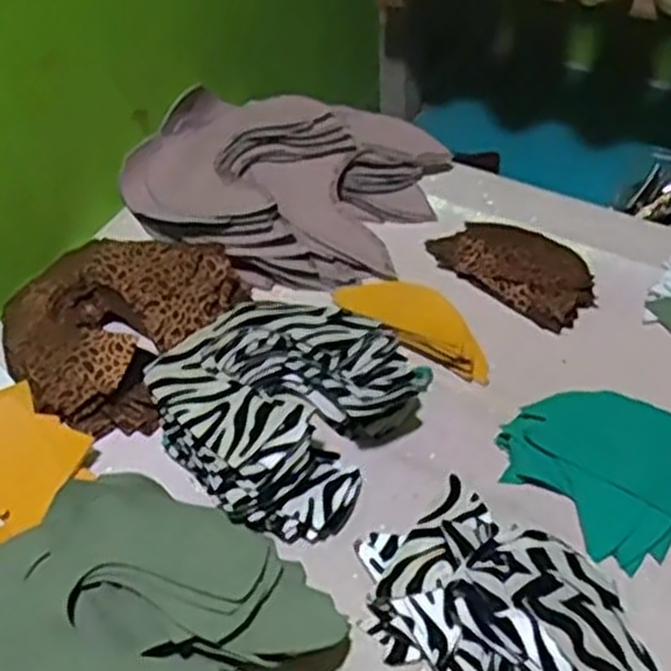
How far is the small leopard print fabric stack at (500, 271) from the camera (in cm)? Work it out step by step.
Endpoints: (428, 240), (572, 325)
Physical span ≈ 14.2 cm
Span in the image = sqrt((572 - 428)^2 + (325 - 240)^2) = 167 px
Focal length ≈ 880 px
Distance = focal length * physical span / span in the image = 880 * 14.2 / 167 = 74.8 cm
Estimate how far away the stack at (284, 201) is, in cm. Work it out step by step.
Endpoints: (132, 149), (433, 220)
Physical span ≈ 27.7 cm
Span in the image = sqrt((433 - 132)^2 + (220 - 149)^2) = 309 px
Distance = focal length * physical span / span in the image = 880 * 27.7 / 309 = 78.9 cm
